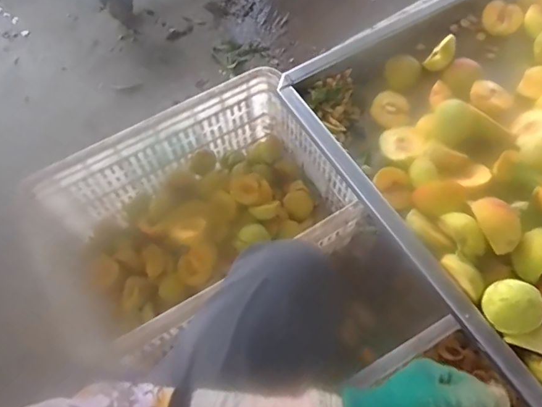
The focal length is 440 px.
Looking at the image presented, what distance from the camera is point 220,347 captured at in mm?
489

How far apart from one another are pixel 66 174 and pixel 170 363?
448mm

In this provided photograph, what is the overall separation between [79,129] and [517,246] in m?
1.07

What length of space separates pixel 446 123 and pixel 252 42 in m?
0.83

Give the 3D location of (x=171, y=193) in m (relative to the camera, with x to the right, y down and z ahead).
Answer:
(-0.203, -0.020, 0.909)

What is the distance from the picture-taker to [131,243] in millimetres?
869

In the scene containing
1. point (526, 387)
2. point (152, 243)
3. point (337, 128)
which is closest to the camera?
point (526, 387)

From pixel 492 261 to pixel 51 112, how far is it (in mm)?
1175

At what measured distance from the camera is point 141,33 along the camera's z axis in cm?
133.2

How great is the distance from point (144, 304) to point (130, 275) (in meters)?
0.06

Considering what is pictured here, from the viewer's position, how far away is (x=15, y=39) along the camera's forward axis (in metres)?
1.36

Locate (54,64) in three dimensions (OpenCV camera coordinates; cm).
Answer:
(-64.4, -41.4, 132.0)

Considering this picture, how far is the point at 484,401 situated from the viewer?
322 millimetres

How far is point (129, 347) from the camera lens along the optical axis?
2.079 ft

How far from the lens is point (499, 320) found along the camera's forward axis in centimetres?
44.2

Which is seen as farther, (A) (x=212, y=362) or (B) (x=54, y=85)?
(B) (x=54, y=85)

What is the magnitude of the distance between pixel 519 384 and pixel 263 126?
0.72 meters

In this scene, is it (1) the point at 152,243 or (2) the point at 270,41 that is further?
(2) the point at 270,41

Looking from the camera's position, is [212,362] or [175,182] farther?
[175,182]

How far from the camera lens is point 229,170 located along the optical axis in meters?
0.97

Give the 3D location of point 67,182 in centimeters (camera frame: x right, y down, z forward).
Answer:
(-37.3, -3.9, 81.6)

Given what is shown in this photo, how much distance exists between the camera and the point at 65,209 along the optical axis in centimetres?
87.7

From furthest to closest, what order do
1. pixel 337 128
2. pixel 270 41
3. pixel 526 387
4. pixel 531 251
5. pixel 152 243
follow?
pixel 270 41 > pixel 152 243 > pixel 337 128 > pixel 531 251 > pixel 526 387
